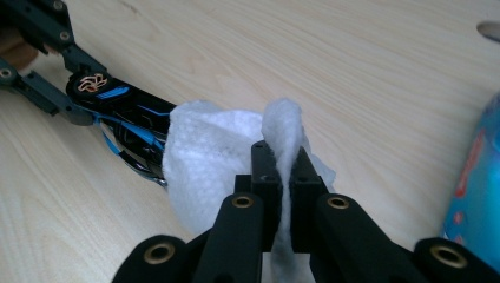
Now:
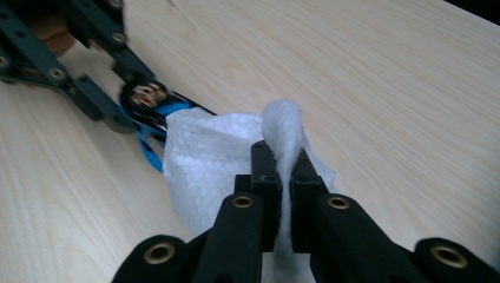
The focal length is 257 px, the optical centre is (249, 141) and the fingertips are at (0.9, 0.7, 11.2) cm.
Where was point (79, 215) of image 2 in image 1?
[54, 207]
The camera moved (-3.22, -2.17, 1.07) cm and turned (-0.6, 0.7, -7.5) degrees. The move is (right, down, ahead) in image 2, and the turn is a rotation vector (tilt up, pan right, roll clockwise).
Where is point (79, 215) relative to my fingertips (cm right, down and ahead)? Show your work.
In image 1: (54, 207)
Lens distortion: small
With the camera's turn undone = (54, 207) rotated by (0.6, -0.7, 7.5) degrees = (43, 178)
Shift in y = 178 - 215 = -37 px
Pixels from centre = 178 - 141 = 37 px
Depth = (focal length * move down - pixels from centre * move ahead) / shift = (257 * (-2.17) - 37 * 1.07) / (-37) = (-557.69 - 39.59) / (-37) = -597.28 / (-37) = 16.1 cm
Right of the camera = (x - centre x) * depth / focal length = (79 - 249) * 16.1 / 257 = -10.6 cm
Down from the camera = (y - centre y) * depth / focal length = (215 - 141) * 16.1 / 257 = 4.6 cm
Offset = (right, down, depth) - fingertips = (-10.6, 4.6, 16.1) - (0.9, 0.7, 11.2) = (-11.5, 3.9, 4.9) cm
If I closed now, would that point be between the fingertips? no
